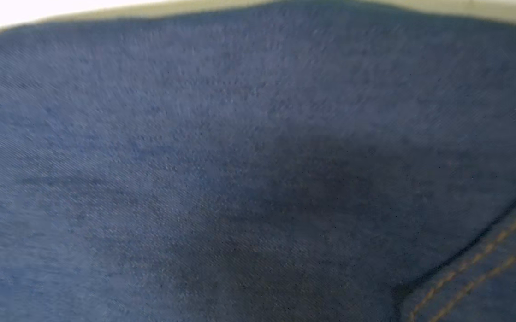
Has the trousers at (x=132, y=161) got more than 8 centimetres of space between it and the camera? Yes or no?

yes

Tell me the distance from the viewpoint to the surface at (x=405, y=94). Answer in a sentence.

The camera sees the surface at (x=405, y=94) at a depth of 13.4 centimetres.

Estimate how far from the lens the surface at (x=323, y=151) is. Answer in a sentence.

The scene depth at the surface at (x=323, y=151) is 13.2 centimetres.

camera to the surface at (x=443, y=186) distance pls
Answer in a sentence.

The surface at (x=443, y=186) lies at roughly 12.9 centimetres from the camera.

What is the depth value of the surface at (x=377, y=121)? Answer in a sentence.

Measured from the camera, the surface at (x=377, y=121) is 13.4 centimetres away.

